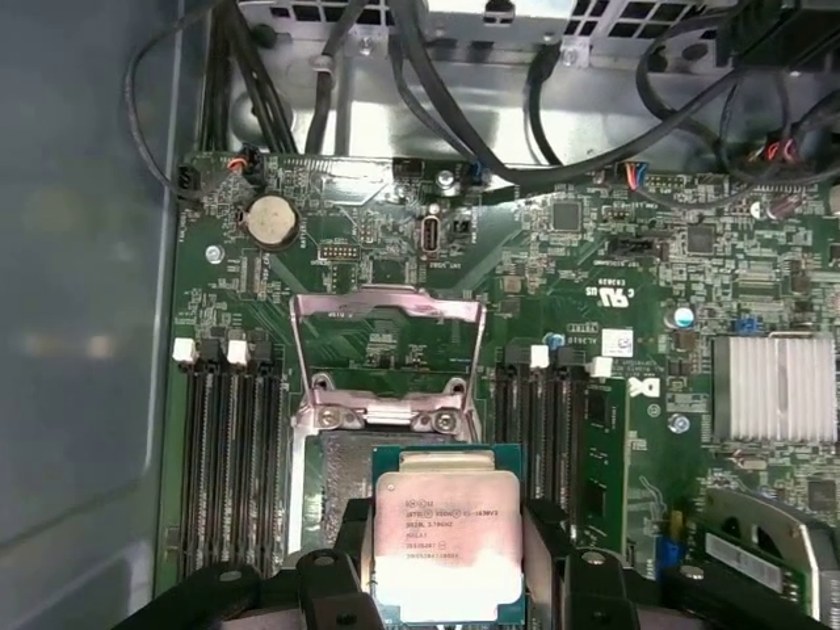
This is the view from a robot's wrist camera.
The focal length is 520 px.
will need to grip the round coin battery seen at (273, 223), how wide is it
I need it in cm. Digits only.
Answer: 2.3
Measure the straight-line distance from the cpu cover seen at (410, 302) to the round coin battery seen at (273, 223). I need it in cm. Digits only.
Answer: 6.4
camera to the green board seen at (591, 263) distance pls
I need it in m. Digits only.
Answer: 0.219
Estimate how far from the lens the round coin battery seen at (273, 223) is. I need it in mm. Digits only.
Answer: 211
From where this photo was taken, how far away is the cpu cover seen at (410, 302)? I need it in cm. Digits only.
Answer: 21.3
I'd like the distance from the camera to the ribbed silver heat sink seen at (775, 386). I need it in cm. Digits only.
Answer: 20.6
